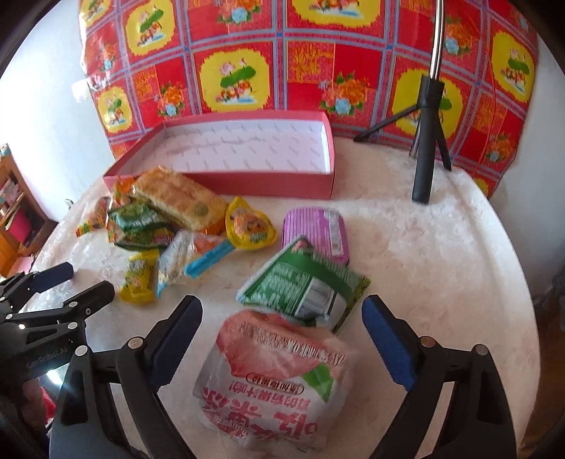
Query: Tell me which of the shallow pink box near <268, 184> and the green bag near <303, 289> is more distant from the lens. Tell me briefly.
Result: Probably the shallow pink box.
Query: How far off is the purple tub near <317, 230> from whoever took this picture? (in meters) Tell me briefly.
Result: That's 0.155m.
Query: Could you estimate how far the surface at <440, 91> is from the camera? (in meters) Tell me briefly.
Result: Depth: 0.157m.
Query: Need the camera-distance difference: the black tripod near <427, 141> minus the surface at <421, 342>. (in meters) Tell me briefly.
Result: It's 0.121m farther away.
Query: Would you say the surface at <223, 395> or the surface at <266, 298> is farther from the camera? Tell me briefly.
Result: It's the surface at <266, 298>.
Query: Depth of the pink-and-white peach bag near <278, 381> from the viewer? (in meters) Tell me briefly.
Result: Estimated at 0.082m.
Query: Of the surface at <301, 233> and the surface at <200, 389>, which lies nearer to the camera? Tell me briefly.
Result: Closer: the surface at <200, 389>
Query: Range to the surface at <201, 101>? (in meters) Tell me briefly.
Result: Maybe 0.288m.
